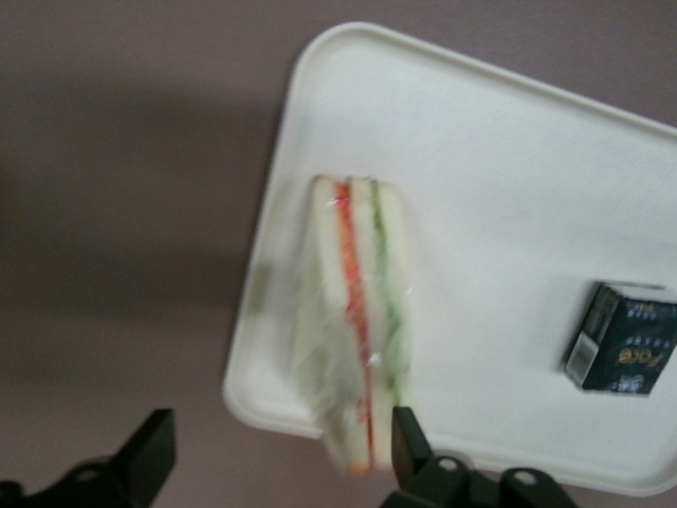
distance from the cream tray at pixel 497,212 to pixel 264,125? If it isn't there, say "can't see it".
15.0 cm
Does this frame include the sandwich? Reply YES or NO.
YES
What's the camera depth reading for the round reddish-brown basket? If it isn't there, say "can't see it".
can't see it
